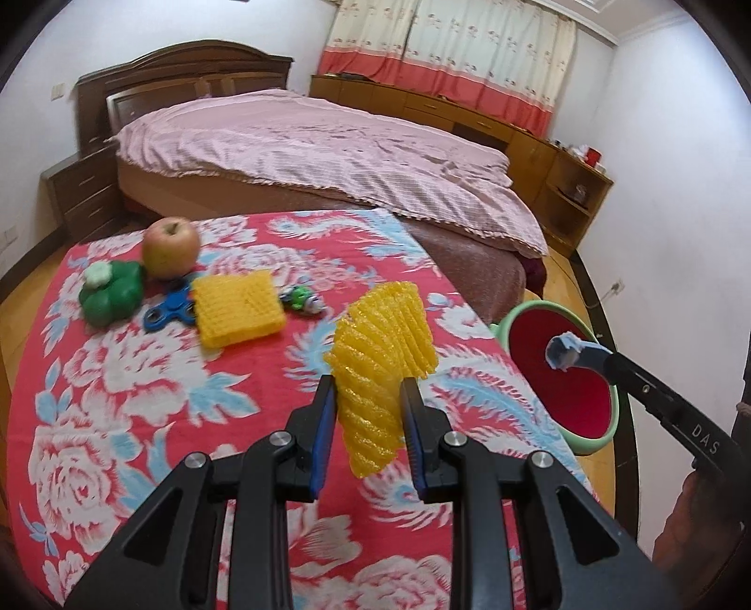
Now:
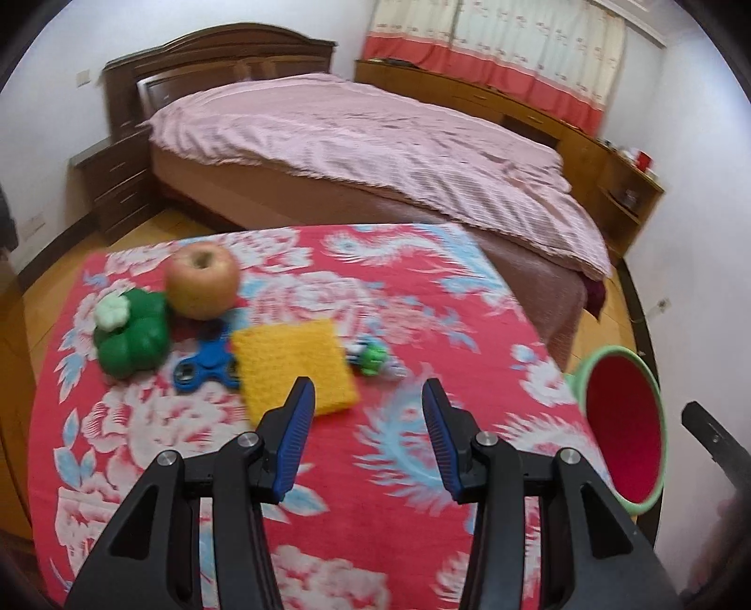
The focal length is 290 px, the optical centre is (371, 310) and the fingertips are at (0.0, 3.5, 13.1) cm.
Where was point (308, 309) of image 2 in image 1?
[252, 269]
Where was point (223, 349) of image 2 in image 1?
[184, 297]
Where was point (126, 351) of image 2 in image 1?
[107, 302]
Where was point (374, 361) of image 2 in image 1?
[301, 297]
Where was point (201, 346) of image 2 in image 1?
[166, 297]
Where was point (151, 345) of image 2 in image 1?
[128, 295]
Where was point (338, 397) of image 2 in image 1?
[270, 320]
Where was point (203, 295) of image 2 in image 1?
[171, 253]
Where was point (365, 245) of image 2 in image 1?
[301, 225]
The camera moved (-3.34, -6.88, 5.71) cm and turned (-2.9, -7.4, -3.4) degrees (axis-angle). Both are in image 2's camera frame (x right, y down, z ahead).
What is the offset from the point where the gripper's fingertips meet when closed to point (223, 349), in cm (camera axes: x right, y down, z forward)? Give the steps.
Same point in image 1: (184, 297)
Lens distortion: too large to triangulate
Estimated depth: about 21.1 cm
Right of the camera: about -12.1 cm
Down from the camera: about 3.2 cm
From the fingertips = (right, down, depth) - fingertips = (-12.1, 3.2, 21.1) - (0.0, 3.5, 13.1) = (-12.1, -0.3, 8.0) cm
Would closing now pinch that exact spot? no
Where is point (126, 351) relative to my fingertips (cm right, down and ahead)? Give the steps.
Same point in image 1: (107, 302)
Lens distortion: too large to triangulate
Estimated depth: about 17.3 cm
Right of the camera: about -20.3 cm
Down from the camera: about 3.4 cm
From the fingertips = (right, down, depth) - fingertips = (-20.3, 3.4, 17.3) - (0.0, 3.5, 13.1) = (-20.3, -0.1, 4.2) cm
Would closing now pinch that exact spot? no
